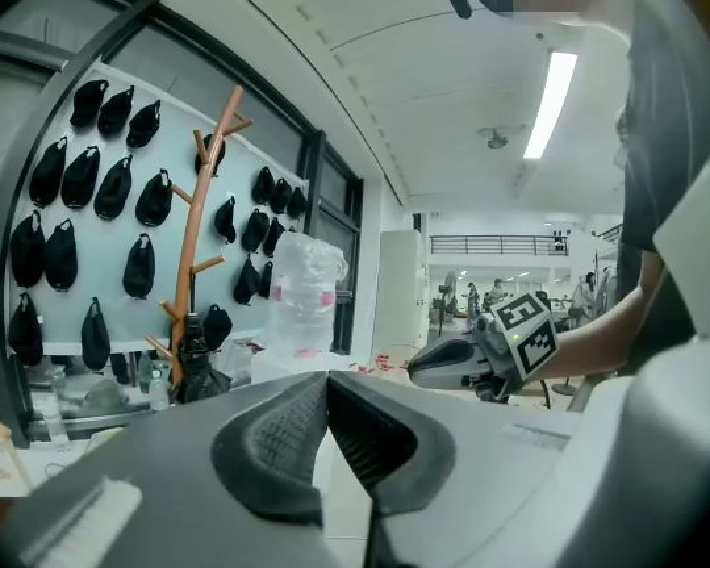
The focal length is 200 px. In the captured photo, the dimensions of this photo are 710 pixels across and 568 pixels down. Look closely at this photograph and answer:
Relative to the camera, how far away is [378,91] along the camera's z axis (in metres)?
1.347

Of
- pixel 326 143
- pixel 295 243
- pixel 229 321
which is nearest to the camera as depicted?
pixel 295 243

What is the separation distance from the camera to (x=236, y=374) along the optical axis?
117.0 centimetres

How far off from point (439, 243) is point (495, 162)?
3867 millimetres

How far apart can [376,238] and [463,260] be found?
172.05 inches

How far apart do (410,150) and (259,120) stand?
180.4 cm

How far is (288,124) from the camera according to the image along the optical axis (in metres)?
1.368

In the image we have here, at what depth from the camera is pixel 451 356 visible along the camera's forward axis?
0.281 m

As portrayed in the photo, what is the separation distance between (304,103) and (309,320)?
172.7 centimetres

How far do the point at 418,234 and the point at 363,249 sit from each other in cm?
64.9

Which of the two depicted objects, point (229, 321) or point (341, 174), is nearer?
point (229, 321)

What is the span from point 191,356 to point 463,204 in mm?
3802

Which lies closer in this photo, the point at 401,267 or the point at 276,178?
the point at 276,178

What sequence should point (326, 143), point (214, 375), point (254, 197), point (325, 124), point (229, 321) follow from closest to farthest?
point (214, 375), point (229, 321), point (254, 197), point (325, 124), point (326, 143)

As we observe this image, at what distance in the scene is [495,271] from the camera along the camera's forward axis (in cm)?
505.7

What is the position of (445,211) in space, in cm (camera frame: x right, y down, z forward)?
(158.3, -124.2, 322.0)

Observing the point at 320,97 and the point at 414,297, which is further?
the point at 414,297

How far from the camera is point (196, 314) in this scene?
1.198 feet

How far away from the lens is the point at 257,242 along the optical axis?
111.5cm

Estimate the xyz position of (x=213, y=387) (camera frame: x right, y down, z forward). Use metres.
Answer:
(-0.331, 0.256, 0.379)

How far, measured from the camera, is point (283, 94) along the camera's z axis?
1.112 metres

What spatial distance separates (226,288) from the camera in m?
1.001

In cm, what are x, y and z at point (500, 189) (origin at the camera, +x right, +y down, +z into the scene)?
(237.4, -145.9, 268.4)
